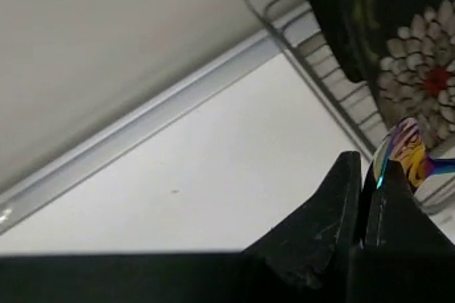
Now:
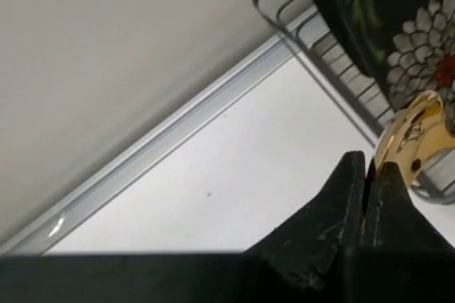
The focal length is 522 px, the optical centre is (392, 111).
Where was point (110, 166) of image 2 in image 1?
[70, 154]
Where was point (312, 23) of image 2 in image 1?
[301, 22]
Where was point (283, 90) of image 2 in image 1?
[262, 90]
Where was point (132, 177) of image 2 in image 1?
[94, 168]
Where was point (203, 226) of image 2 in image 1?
[166, 224]
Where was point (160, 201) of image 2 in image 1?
[122, 195]
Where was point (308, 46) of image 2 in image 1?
[294, 46]
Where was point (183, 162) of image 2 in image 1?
[150, 155]
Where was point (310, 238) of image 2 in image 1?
on the gripper
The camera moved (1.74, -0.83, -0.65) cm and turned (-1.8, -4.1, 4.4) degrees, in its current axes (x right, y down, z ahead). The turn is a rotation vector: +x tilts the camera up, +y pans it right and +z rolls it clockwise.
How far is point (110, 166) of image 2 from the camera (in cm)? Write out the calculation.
Same point in image 1: (70, 154)
Lens distortion: too large to triangulate
Depth by eye ≈ 56.6 cm
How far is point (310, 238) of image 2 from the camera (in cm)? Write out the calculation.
Same point in image 1: it moves with the camera, so can't triangulate
Depth by eye ≈ 8.7 cm
